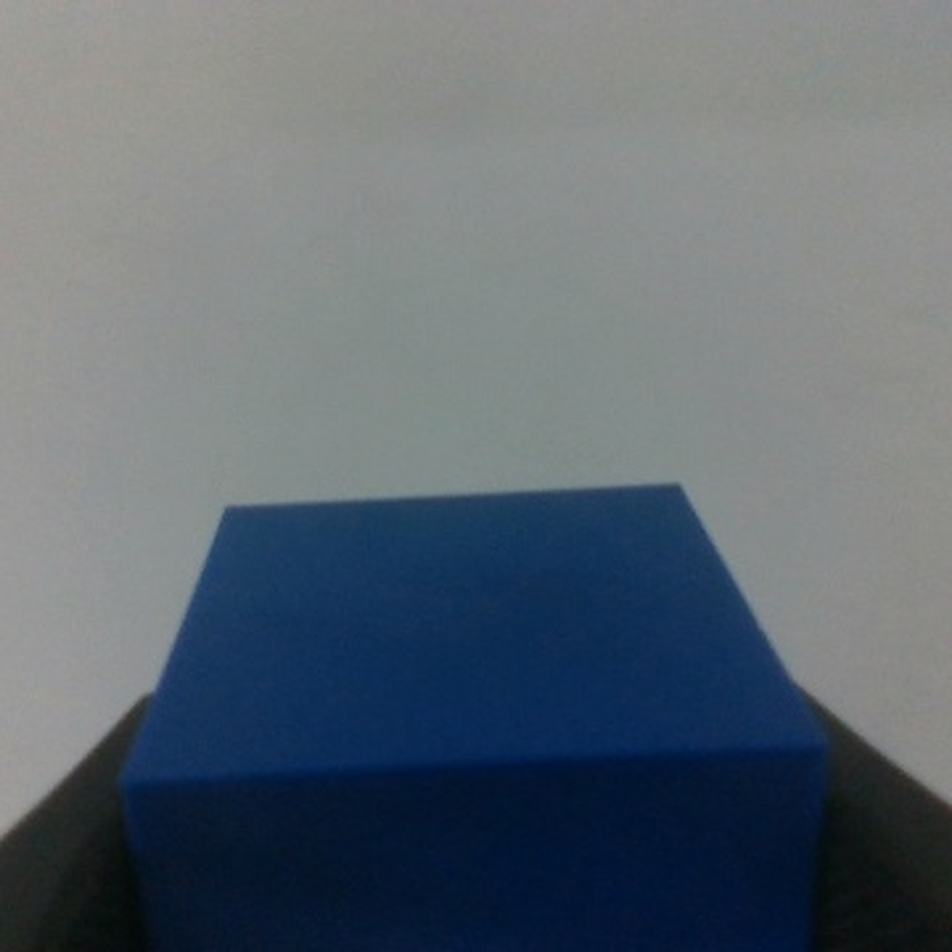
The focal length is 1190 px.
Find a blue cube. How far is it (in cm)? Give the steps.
Position in the image: (482, 741)
Endpoints: (146, 720), (812, 717)
Span in pixels = sqrt((812 - 146)**2 + (720 - 717)**2) = 666 px
True span ~ 5.6 cm
Depth = focal length * true span / span in pixels = 1190 * 5.6 / 666 = 10.0 cm
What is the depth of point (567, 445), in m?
0.244
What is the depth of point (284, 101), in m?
0.232
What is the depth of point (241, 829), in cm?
9.1
